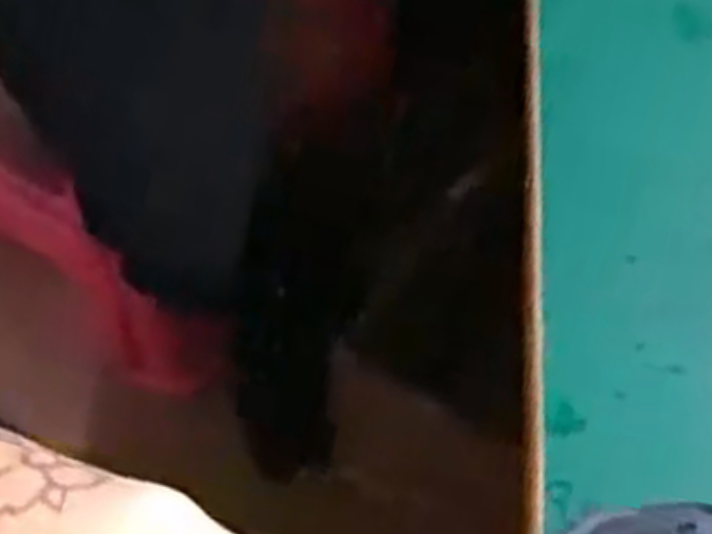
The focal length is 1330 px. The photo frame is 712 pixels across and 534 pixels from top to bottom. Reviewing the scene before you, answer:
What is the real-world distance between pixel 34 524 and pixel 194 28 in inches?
23.98

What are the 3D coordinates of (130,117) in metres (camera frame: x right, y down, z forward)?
(-0.139, -0.091, 0.848)

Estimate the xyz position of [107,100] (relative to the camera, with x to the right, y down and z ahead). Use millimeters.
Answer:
(-152, -101, 845)

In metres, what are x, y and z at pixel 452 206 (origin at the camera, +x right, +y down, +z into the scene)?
(0.062, -0.038, 0.857)

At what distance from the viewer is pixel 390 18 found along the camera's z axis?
2.899 ft

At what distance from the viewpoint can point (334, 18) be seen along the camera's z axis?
0.882 metres

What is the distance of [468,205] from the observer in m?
0.856

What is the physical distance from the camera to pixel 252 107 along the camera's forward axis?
2.846 feet

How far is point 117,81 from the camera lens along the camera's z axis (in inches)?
33.42

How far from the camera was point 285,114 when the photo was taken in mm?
869

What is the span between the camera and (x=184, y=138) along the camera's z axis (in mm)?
853

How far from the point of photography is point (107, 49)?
85.1 cm

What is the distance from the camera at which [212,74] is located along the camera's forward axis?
866 millimetres
